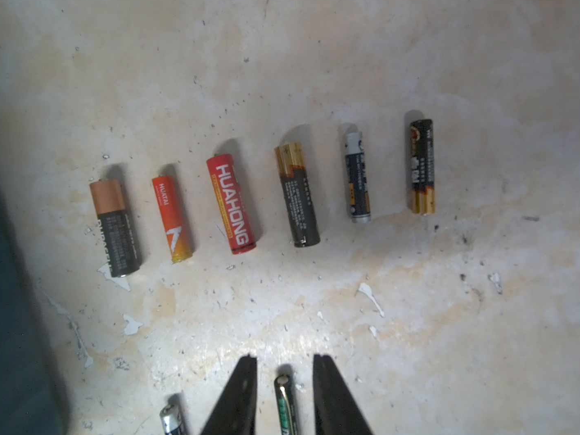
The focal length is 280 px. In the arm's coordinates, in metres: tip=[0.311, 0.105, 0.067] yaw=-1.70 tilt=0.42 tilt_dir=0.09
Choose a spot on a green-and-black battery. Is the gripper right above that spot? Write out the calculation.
Green-and-black battery: pixel (286, 417)
Where the gripper would land: (290, 308)
Offset right in the picture ≈ -0.001 m
Offset up in the picture ≈ -0.054 m
Picture right, in the arm's axes = (cos(yaw), sin(yaw)) = (cos(-1.70), sin(-1.70)) = (-0.129, -0.992)
Picture up, in the arm's axes = (-sin(yaw), cos(yaw)) = (0.992, -0.129)
Move = offset right · picture right + offset up · picture up = -0.001 · (-0.129, -0.992) + (-0.054) · (0.992, -0.129) = (-0.053, 0.008) m
New position = tip + move = (0.311, 0.105) + (-0.053, 0.008) = (0.258, 0.113) m
Length of the move = √((-0.053)² + 0.008²) = 0.054 m
Lined up (within 0.02 m)? 0.054 ≥ 0.02, so no
